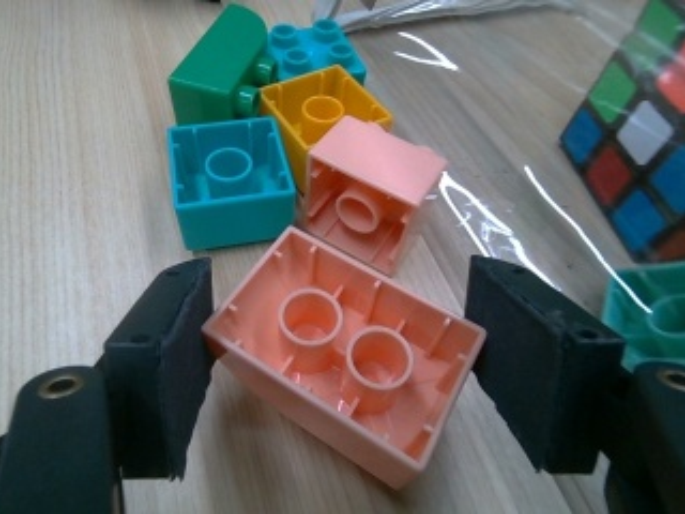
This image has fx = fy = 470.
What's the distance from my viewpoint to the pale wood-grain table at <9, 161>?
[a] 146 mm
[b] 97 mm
[a]
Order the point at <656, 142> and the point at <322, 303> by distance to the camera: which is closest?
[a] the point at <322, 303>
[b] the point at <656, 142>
[a]
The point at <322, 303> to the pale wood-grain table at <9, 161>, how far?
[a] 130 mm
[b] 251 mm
[a]
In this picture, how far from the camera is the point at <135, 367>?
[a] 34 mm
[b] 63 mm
[b]
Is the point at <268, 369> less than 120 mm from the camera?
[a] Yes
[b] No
[a]
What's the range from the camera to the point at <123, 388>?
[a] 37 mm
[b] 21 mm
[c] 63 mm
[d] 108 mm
[c]
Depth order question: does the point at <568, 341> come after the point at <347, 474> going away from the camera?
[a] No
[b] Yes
[a]
